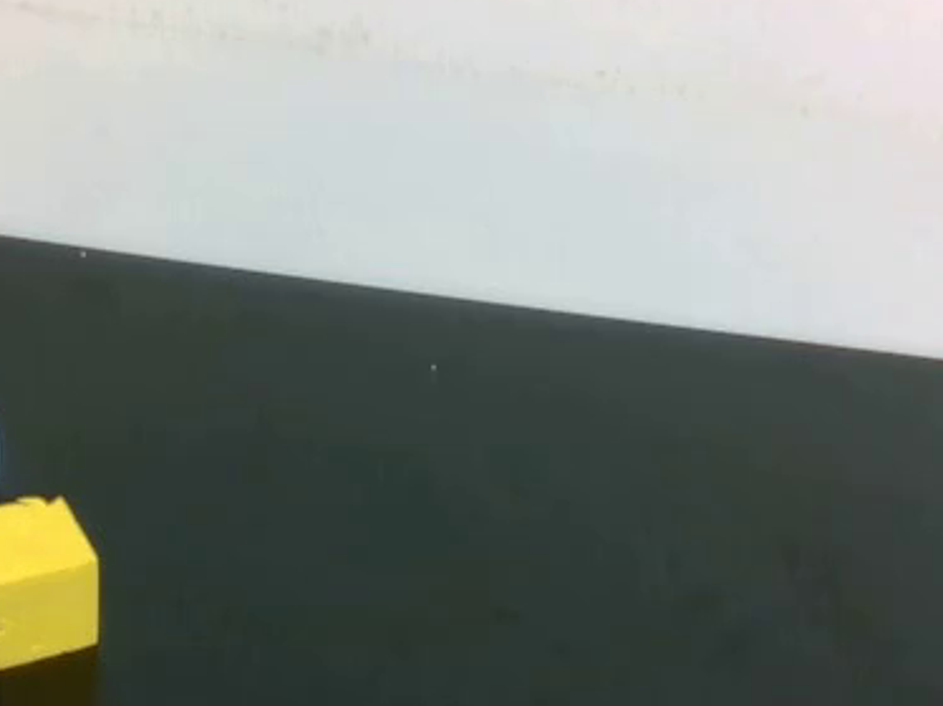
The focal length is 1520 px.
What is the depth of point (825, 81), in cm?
59.7
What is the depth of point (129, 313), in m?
0.60
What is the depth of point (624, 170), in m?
0.63
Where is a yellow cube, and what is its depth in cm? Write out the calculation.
Location: (21, 555)
Opposite edges: (9, 505), (47, 657)
Span in the image = √((47 − 9)² + (657 − 505)²) = 157 px
Real span ≈ 4.7 cm
Distance = focal length × real span / span in the image = 1520 × 4.7 / 157 = 45.5 cm
